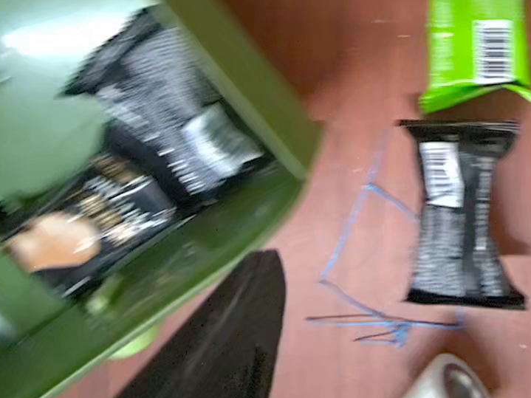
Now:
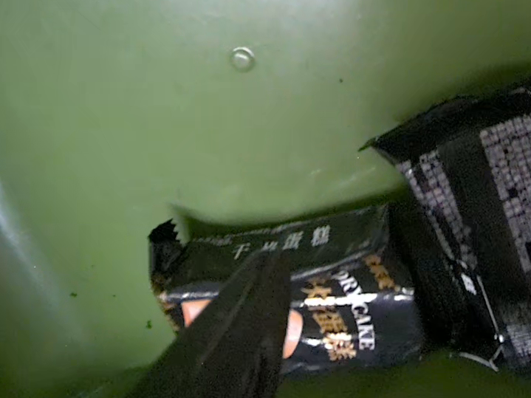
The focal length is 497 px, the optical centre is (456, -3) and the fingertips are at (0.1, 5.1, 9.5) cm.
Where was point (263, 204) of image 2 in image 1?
[56, 167]
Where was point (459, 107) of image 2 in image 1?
[117, 46]
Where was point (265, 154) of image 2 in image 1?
[38, 132]
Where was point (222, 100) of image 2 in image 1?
out of view
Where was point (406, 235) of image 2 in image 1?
[116, 139]
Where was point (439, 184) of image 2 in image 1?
[120, 98]
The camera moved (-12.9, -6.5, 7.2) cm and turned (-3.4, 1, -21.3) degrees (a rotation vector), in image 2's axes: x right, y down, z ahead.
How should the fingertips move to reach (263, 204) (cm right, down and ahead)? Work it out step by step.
Same point in image 1: (56, 167)
Lens distortion: small
With the camera's turn undone = (56, 167) rotated by (3.4, -1, 21.3) degrees = (16, -20)
Shift in x = 16 - 263 = -247 px
Pixels from centre = 16 - 456 = -440 px
Depth = (focal length × move right - pixels from centre × move ahead) / shift = (497 × (-12.9) - (-440) × 7.2) / (-247) = (-6411.3 - (-3168)) / (-247) = -3243.3 / (-247) = 13.1 cm
Right of the camera ≈ -5.1 cm
Down from the camera ≈ 5.1 cm
Offset = (right, down, depth) - fingertips = (-5.1, 5.1, 13.1) - (0.1, 5.1, 9.5) = (-5.2, 0.0, 3.6) cm
Between the fingers? no
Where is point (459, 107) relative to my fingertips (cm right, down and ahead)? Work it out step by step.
Same point in image 1: (117, 46)
Lens distortion: small
With the camera's turn undone = (117, 46) rotated by (3.4, -1, 21.3) degrees = (114, -112)
Shift in x = 114 - 459 = -345 px
Pixels from centre = 114 - 456 = -342 px
Depth = (focal length × move right - pixels from centre × move ahead) / shift = (497 × (-12.9) - (-342) × 7.2) / (-345) = (-6411.3 - (-2462.4)) / (-345) = -3948.9 / (-345) = 11.4 cm
Right of the camera ≈ 0.1 cm
Down from the camera ≈ 2.3 cm
Offset = (right, down, depth) - fingertips = (0.1, 2.3, 11.4) - (0.1, 5.1, 9.5) = (0.0, -2.8, 1.9) cm
Between the fingers? no
